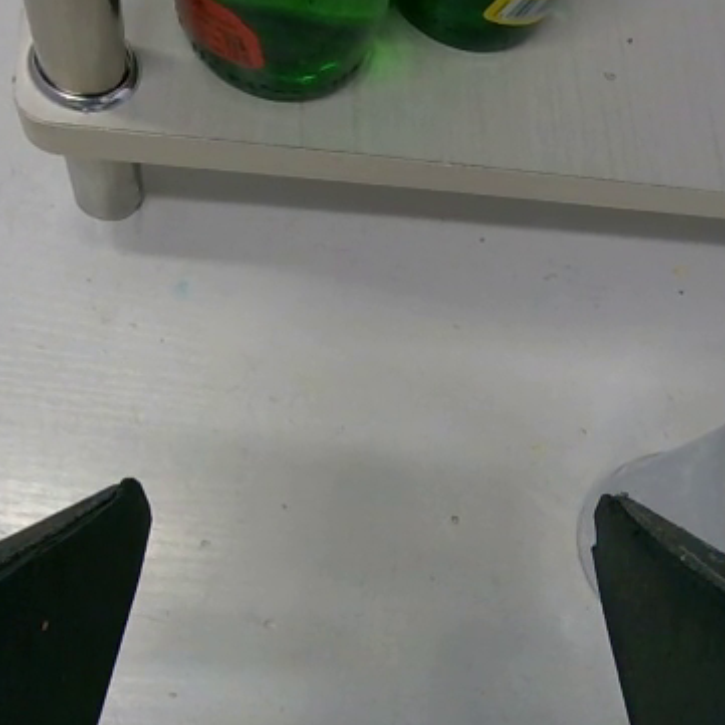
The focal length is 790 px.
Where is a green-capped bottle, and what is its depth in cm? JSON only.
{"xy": [284, 7], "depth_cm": 20.5}
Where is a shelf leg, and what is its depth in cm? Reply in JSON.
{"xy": [105, 187], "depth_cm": 27.1}
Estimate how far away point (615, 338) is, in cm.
32.4
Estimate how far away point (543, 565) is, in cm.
29.0
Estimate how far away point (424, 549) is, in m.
0.281
